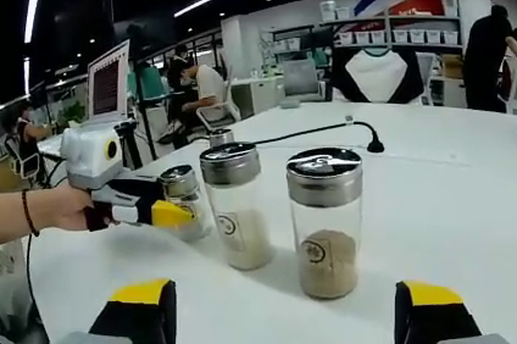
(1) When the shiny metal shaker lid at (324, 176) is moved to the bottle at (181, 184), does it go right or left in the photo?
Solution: left
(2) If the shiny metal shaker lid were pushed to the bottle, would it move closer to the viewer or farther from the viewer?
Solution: farther
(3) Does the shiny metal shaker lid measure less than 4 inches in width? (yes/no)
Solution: yes
